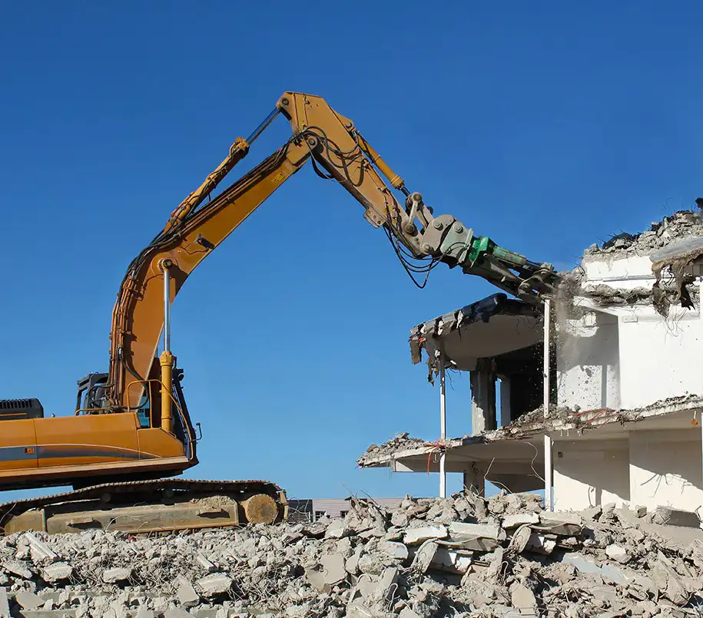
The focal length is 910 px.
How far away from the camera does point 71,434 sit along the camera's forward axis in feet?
45.5

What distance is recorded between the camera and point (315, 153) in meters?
17.0

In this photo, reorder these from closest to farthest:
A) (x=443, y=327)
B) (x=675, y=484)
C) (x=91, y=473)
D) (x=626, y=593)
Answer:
(x=626, y=593) → (x=91, y=473) → (x=675, y=484) → (x=443, y=327)

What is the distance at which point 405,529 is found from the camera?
11023mm

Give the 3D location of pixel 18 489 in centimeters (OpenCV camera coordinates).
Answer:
(-515, 279, 1401)

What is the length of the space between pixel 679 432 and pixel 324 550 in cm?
888

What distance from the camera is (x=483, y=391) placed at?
2602 cm

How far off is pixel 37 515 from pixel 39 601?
14.9ft

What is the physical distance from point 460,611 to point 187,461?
6.01 metres

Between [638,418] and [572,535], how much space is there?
4.84m

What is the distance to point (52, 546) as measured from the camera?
11.2m

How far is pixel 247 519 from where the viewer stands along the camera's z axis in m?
14.6

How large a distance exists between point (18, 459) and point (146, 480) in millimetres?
1962

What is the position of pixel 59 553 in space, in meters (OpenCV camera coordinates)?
(-3.55, 2.97, 11.03)

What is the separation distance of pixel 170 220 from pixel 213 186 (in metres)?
1.03

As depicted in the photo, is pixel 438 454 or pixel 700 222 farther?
pixel 438 454

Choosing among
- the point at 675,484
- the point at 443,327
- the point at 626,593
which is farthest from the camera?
the point at 443,327

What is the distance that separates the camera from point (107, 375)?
14.8m

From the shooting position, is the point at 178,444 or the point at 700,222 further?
the point at 700,222

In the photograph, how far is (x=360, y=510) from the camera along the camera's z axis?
11.9 meters

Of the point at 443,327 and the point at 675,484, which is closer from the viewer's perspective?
the point at 675,484

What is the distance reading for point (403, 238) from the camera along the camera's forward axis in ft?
56.1

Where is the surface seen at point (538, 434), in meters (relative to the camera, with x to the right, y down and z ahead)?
(3.98, 2.67, 19.34)
